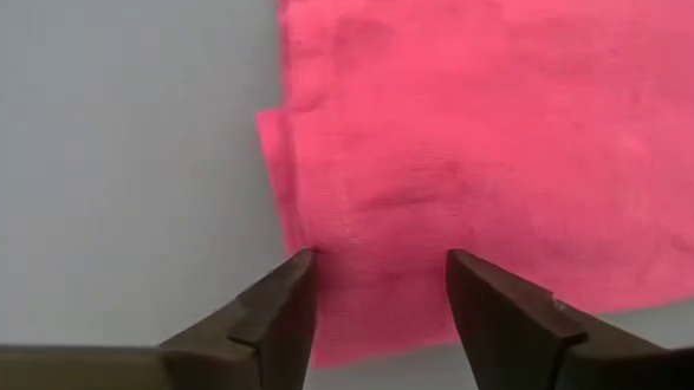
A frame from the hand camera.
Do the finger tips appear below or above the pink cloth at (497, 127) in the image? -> Below.
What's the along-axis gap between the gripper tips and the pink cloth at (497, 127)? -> 3.2 cm.
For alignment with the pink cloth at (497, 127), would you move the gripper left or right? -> Right.
